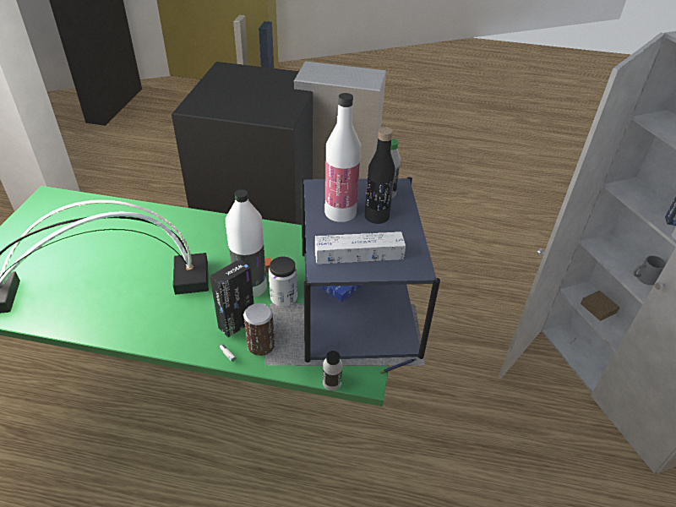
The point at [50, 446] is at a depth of 2.2 m.
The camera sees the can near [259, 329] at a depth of 1.3 m.
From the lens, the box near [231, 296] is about 1.3 m away.
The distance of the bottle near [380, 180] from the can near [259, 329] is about 0.4 m.
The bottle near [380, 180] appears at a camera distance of 1.3 m.
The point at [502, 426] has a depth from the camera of 2.3 m.
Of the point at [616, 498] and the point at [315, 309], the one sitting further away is the point at [616, 498].
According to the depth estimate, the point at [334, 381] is 1.3 m from the camera.
